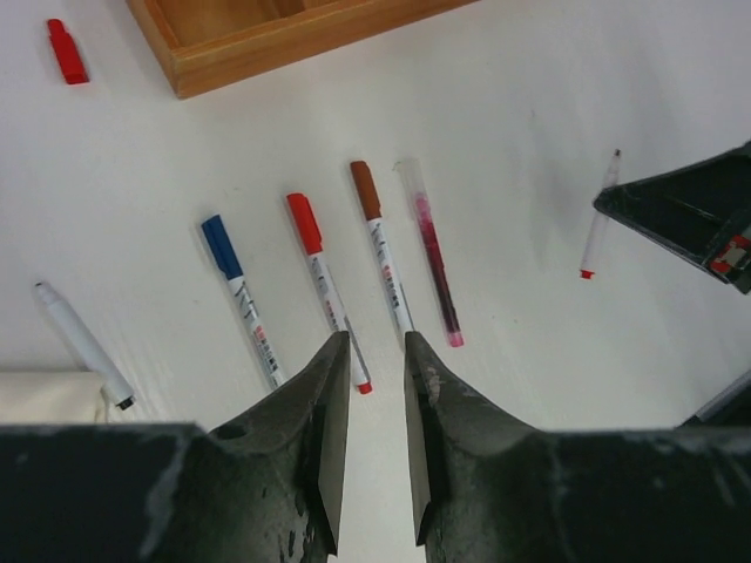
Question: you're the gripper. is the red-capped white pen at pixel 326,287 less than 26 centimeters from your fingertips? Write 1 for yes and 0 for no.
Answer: 1

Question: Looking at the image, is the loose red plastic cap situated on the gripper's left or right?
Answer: Left.

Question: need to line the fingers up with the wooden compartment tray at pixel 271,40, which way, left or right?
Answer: Left.

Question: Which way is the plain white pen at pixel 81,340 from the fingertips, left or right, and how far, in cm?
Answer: Left 16.6 centimeters.

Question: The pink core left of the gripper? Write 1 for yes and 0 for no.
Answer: 0

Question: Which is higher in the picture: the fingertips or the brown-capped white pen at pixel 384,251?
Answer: The brown-capped white pen at pixel 384,251.

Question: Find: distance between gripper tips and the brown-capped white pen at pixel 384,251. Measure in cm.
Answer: 17.3 centimeters.

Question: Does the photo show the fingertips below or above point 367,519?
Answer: Above.

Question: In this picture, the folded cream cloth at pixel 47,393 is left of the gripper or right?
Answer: Left.

